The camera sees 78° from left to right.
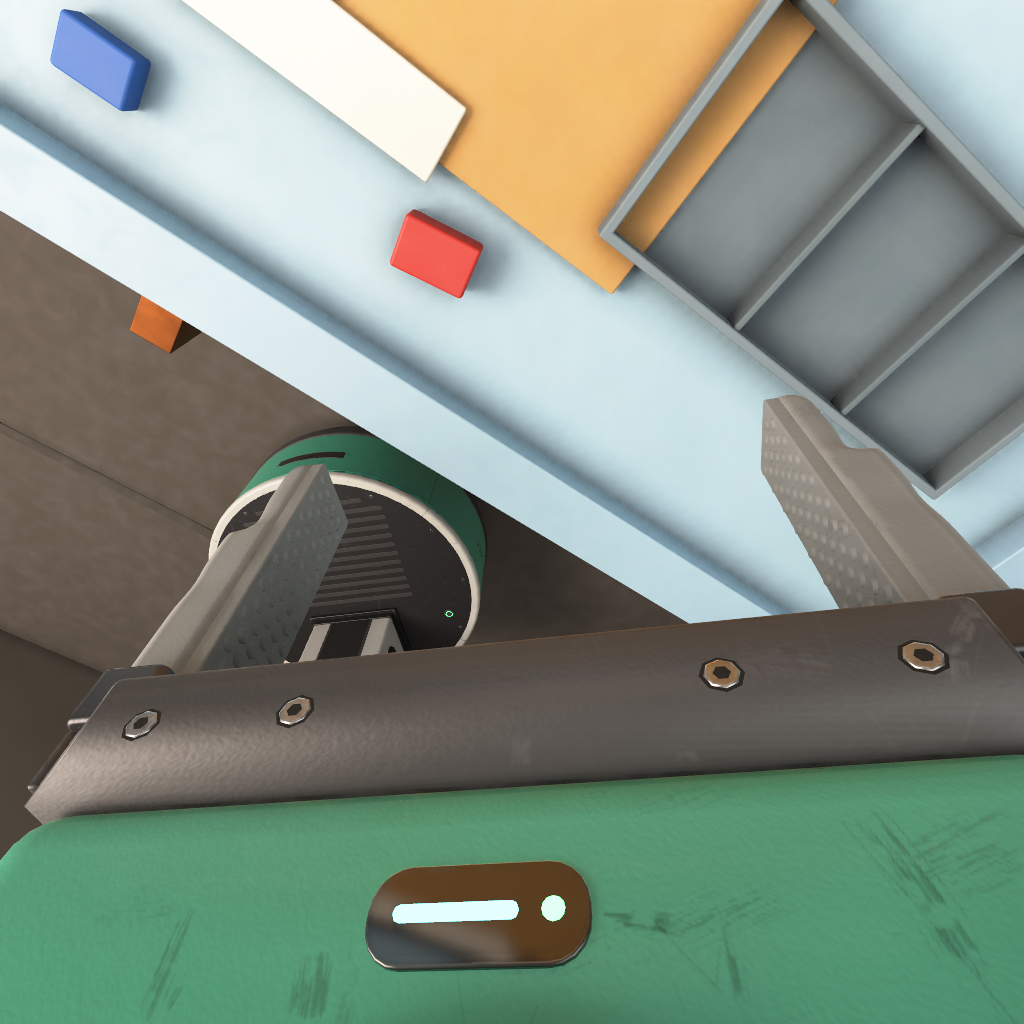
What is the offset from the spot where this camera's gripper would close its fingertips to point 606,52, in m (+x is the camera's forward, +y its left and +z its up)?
(0.247, -0.055, 0.288)

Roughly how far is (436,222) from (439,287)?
0.047m

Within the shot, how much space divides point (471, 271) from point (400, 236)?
0.057 meters

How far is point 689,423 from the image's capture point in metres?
0.566

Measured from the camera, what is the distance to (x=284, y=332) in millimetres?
506

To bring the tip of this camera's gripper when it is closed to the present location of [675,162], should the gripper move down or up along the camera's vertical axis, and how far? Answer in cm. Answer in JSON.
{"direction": "up", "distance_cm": 23.4}

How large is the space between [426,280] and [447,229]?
4.0 cm

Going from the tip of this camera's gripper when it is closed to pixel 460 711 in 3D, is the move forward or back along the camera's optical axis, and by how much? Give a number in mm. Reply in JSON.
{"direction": "back", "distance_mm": 92}

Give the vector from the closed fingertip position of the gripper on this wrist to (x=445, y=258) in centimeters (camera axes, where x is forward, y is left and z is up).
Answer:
(30.7, 5.7, 17.8)

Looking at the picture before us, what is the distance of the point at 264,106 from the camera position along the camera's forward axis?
0.447 m

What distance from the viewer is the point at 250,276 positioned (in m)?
0.493

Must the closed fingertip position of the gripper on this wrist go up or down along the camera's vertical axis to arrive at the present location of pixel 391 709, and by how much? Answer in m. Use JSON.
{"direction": "down", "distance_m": 0.035}

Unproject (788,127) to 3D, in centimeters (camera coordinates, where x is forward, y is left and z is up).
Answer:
(43.3, -19.0, 26.4)

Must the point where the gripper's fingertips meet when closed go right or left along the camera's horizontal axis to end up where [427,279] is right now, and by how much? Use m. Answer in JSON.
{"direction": "left", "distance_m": 0.072}

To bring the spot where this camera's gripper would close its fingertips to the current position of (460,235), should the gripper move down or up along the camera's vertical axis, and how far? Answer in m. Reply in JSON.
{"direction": "up", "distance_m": 0.197}

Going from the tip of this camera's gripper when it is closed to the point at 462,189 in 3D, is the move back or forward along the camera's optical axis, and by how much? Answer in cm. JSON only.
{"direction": "forward", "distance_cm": 30.6}

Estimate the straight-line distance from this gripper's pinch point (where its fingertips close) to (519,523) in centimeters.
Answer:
138.3

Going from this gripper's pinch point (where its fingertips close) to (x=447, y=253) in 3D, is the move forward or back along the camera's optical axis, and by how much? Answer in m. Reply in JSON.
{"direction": "forward", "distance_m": 0.305}

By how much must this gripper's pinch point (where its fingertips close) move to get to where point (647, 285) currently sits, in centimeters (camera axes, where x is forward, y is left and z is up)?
(33.8, -10.1, 16.8)

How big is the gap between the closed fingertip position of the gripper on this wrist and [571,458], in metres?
0.432
